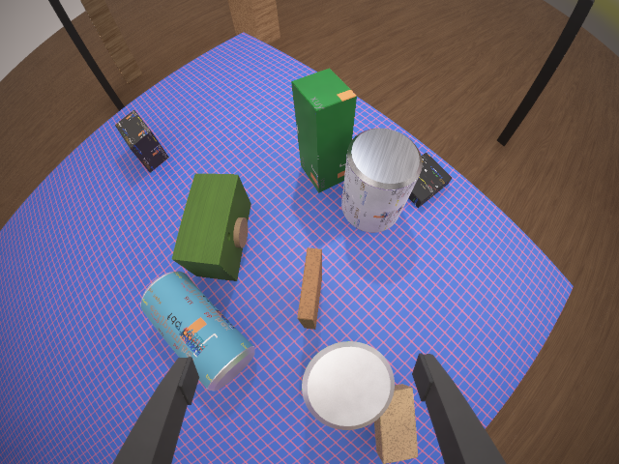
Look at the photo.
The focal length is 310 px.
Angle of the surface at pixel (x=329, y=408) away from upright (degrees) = 90°
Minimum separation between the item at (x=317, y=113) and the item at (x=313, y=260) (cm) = 10.9 centimeters
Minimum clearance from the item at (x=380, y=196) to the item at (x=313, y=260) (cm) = 7.2 centimeters
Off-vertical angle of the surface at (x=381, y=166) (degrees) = 90°
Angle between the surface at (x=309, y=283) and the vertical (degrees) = 90°
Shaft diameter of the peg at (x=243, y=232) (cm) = 3.5 centimeters
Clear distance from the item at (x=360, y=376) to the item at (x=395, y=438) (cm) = 0.5 centimeters
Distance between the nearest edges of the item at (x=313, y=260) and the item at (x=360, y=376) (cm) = 2.4 centimeters
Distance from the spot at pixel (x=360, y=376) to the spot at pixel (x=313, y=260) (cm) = 10.0 centimeters
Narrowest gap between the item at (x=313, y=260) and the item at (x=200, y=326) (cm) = 5.4 centimeters
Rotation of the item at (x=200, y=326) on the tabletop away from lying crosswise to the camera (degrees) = 42°
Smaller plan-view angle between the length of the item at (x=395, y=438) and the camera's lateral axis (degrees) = 85°
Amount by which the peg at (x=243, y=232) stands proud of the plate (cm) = 0.6 centimeters
